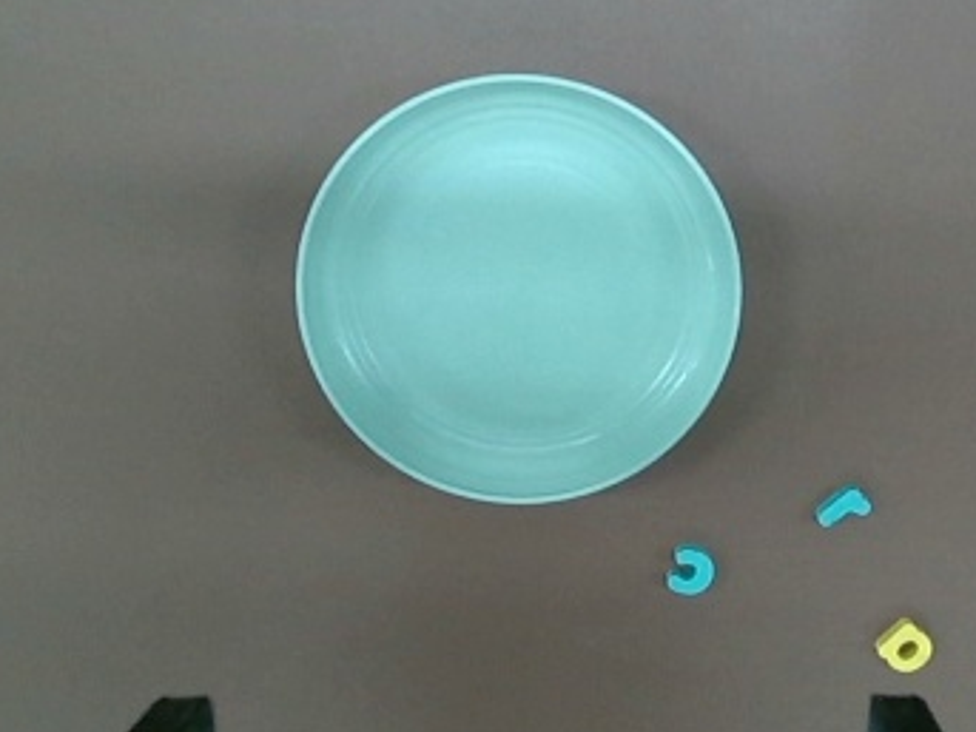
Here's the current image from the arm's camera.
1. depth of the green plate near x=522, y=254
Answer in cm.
51.0
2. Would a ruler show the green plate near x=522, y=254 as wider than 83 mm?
Yes
